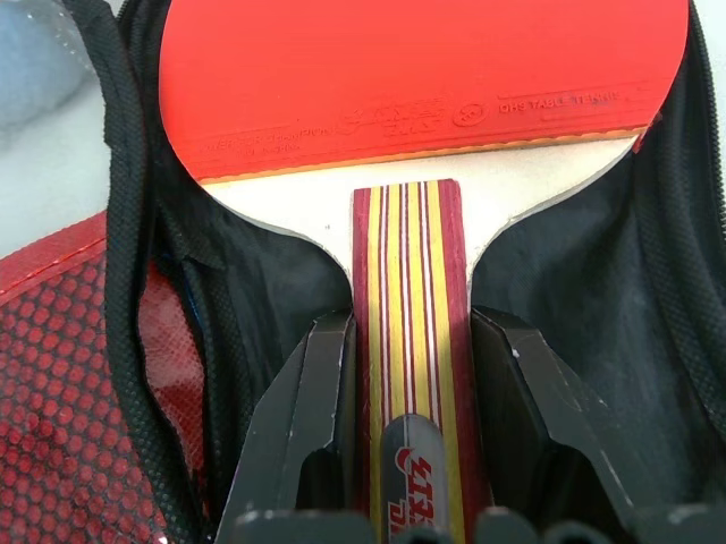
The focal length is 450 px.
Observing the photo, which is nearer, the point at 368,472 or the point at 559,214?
the point at 368,472

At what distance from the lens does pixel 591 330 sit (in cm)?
10.5

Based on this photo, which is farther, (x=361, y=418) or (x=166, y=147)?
(x=166, y=147)

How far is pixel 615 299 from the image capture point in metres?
0.107

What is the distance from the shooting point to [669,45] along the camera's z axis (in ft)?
0.341

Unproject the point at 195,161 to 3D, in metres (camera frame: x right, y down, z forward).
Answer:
(-0.042, -0.029, 0.116)

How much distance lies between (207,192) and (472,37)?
0.078m

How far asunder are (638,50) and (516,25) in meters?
0.029

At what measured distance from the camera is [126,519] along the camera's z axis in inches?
3.65

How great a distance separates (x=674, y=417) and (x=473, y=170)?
0.230 feet

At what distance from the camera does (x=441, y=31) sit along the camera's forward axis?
112 millimetres

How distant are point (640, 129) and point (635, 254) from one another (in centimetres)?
3.0

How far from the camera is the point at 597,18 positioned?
0.349ft

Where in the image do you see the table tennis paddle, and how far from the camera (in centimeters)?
(420,79), 11.1 centimeters

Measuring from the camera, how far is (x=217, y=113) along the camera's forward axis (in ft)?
0.390

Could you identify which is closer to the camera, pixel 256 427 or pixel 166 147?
pixel 256 427

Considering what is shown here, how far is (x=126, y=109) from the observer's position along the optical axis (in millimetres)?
121

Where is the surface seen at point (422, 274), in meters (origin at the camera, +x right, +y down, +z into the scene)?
(0.014, 0.001, 0.095)
